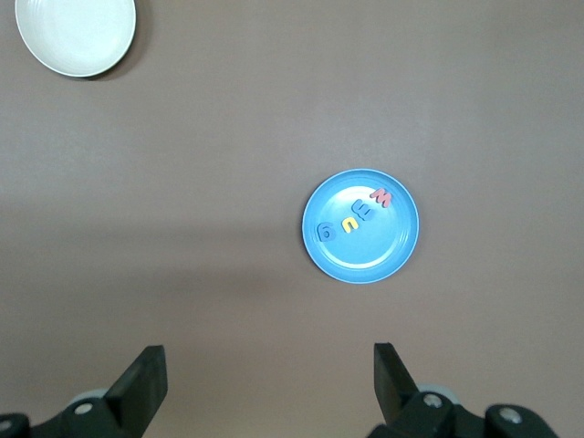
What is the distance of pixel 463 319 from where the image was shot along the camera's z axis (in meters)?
0.63

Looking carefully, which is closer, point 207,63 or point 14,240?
point 207,63

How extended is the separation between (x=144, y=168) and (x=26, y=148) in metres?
0.22

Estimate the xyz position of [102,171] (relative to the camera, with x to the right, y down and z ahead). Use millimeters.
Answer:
(-339, -87, 621)

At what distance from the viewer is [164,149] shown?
614 millimetres

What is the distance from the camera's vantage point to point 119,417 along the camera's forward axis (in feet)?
0.37

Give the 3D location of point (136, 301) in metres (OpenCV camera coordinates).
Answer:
(-0.290, 0.149, 0.645)

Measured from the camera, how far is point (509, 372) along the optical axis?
0.64 m

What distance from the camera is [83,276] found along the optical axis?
25.30 inches

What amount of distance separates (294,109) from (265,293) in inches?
12.88

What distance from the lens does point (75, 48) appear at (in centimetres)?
59.8

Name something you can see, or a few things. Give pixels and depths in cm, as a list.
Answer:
- beige plate [76,32]: 59.5 cm
- blue plate [365,250]: 61.5 cm

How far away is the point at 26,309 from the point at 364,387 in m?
0.64

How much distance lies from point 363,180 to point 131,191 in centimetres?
40.7

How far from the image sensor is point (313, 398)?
2.147ft

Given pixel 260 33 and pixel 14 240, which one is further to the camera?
pixel 14 240

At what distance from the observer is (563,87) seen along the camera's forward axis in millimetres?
584
